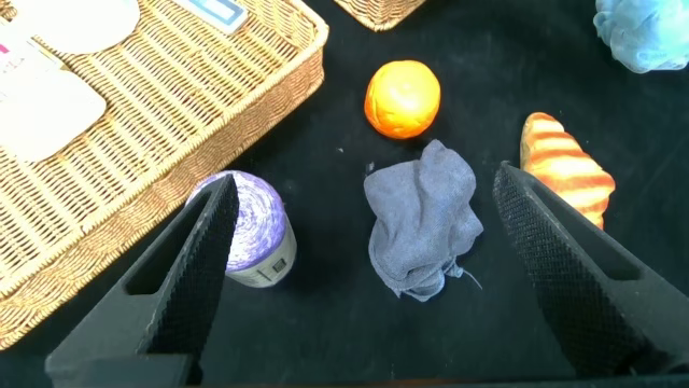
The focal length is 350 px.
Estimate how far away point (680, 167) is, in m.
0.378
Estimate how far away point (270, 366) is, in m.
0.280
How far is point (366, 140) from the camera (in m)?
0.357
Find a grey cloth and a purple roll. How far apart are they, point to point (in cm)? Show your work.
Grey cloth: at (420, 192), depth ≈ 28.8 cm
Purple roll: at (264, 244), depth ≈ 20.7 cm
Gap in the image plane ≈ 11.6 cm
Depth gap = 28.8 − 20.7 = 8.1 cm
Straight-line distance = √(gap in the image plane² + depth gap²) = √(11.6² + 8.1²) = 14.1 cm
